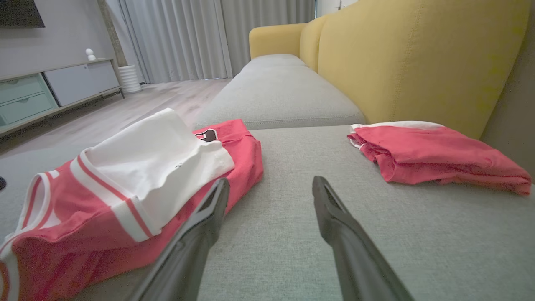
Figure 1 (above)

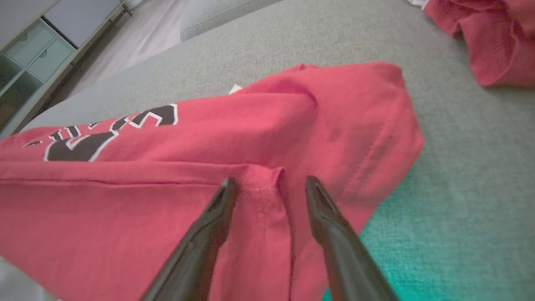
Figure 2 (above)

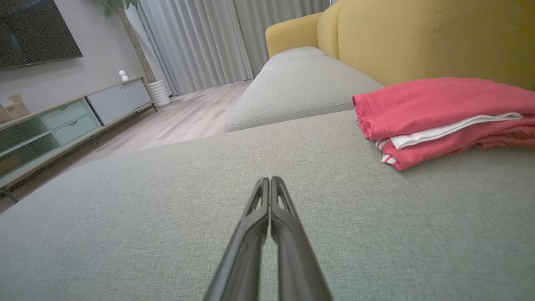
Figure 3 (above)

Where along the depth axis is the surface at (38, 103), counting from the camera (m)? 1.788 m.
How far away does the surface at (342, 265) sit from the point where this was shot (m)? 0.164 m.
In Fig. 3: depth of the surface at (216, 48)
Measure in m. 3.372 m.
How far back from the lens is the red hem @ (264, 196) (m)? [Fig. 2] 0.106 m.
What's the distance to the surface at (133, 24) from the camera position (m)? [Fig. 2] 2.106 m.
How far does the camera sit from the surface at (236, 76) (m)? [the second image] 0.180 m.
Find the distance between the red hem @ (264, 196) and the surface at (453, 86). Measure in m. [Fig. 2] 0.120 m.
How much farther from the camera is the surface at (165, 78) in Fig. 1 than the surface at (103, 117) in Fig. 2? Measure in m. 3.302 m.
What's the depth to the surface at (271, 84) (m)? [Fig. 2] 0.129 m.
